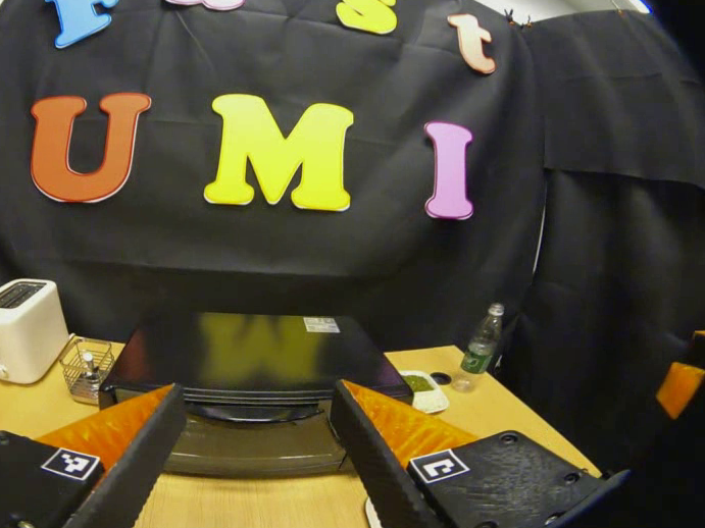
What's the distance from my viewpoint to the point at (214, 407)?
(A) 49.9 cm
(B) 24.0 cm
(B)
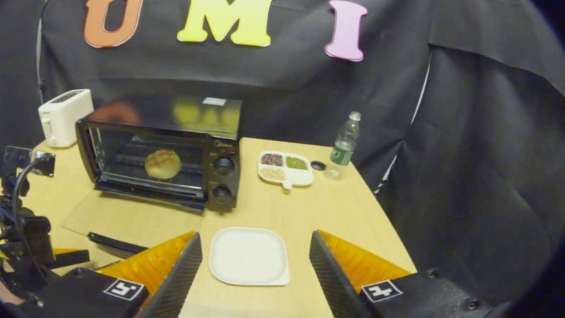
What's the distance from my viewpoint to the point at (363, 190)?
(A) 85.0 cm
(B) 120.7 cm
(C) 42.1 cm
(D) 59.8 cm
(D)
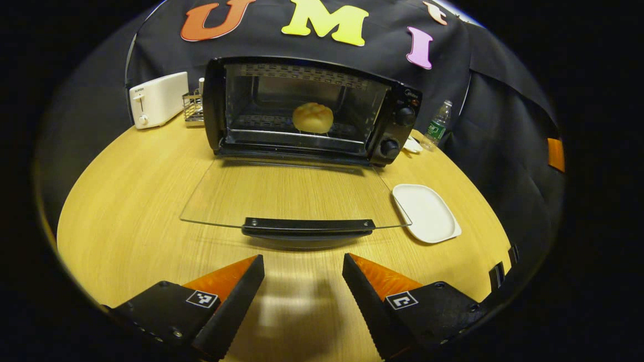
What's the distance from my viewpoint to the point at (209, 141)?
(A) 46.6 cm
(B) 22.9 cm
(B)
